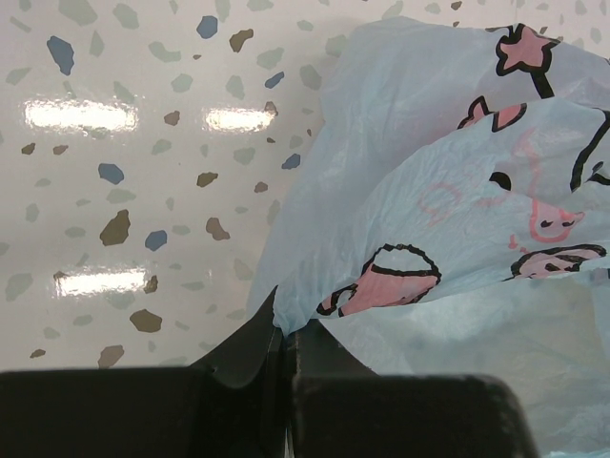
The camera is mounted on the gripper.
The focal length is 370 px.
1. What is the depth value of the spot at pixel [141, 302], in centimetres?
25.4 cm
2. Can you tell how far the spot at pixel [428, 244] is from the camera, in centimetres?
13.2 cm
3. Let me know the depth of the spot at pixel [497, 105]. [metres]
0.180 m
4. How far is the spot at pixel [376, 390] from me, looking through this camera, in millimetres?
32 mm
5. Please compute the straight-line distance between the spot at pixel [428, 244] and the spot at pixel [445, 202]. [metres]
0.018 m
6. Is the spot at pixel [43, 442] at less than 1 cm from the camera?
no
